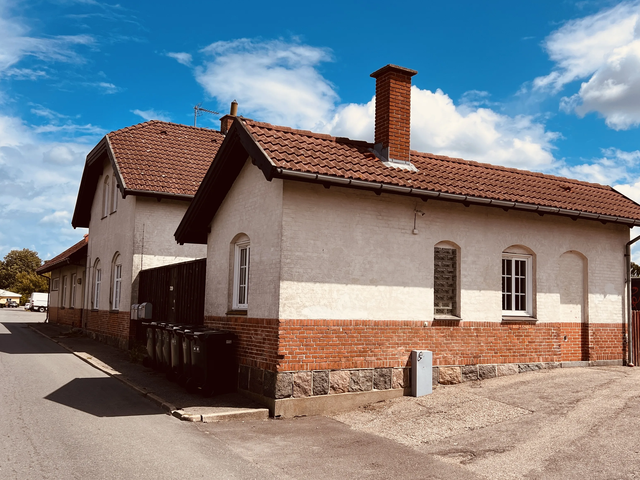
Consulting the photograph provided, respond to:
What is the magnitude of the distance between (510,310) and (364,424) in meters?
4.82

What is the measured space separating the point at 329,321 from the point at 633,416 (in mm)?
4828

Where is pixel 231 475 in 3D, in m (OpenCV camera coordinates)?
(-0.94, 2.50, 6.23)

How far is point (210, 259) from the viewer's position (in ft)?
43.2

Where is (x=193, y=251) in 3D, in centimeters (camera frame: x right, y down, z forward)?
(-398, 37, 1872)

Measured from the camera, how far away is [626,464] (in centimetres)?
653

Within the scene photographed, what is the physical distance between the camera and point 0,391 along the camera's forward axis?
1105 cm

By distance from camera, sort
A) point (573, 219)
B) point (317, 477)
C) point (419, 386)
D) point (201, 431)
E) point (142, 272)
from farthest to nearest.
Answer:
1. point (142, 272)
2. point (573, 219)
3. point (419, 386)
4. point (201, 431)
5. point (317, 477)

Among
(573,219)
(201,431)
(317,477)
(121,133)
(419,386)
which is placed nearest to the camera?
(317,477)

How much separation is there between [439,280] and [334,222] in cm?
256

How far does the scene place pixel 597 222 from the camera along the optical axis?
43.6ft

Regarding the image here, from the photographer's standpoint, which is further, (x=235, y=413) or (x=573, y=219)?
(x=573, y=219)

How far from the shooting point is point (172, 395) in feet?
36.0

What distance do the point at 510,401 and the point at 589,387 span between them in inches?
69.5

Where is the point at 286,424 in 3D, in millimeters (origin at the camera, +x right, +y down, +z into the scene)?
(-514, 2865, 9132)

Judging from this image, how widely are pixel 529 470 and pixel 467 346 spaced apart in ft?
16.4

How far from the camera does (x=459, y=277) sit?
11.6 m

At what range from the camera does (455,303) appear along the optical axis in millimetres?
11578

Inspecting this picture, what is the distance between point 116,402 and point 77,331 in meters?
15.2

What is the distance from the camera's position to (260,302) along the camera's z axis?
10.4 m

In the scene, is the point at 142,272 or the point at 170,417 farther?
the point at 142,272

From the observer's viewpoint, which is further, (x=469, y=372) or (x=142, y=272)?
(x=142, y=272)

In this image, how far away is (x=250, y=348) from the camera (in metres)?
10.6
